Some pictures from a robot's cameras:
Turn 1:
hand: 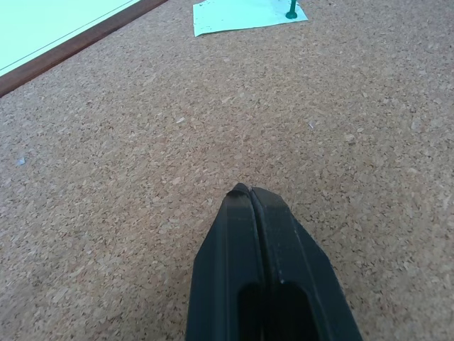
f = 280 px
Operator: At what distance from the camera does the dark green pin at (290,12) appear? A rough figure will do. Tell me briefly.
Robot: Around 19 centimetres.
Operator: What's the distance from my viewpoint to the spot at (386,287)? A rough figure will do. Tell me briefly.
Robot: Somewhere near 9 centimetres.
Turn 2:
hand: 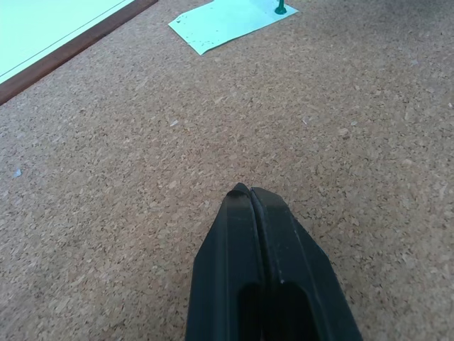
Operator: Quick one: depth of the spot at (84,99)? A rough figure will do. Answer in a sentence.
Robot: The camera is 16 centimetres from the spot at (84,99).
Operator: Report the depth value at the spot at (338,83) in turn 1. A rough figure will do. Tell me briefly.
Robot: Maybe 14 centimetres.
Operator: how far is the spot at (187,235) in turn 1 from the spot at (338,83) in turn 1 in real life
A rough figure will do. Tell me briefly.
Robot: About 11 centimetres apart.
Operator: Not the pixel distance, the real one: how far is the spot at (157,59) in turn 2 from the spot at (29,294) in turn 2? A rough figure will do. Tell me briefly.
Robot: Looks like 14 centimetres.
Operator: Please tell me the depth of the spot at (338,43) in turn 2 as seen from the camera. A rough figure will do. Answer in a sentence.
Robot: The depth is 16 centimetres.
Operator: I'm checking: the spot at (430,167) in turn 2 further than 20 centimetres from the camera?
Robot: No
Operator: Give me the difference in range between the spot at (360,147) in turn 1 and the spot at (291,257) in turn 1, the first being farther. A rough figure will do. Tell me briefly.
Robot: Something like 6 centimetres.
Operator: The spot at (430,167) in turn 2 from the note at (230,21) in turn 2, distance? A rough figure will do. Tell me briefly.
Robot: 15 centimetres
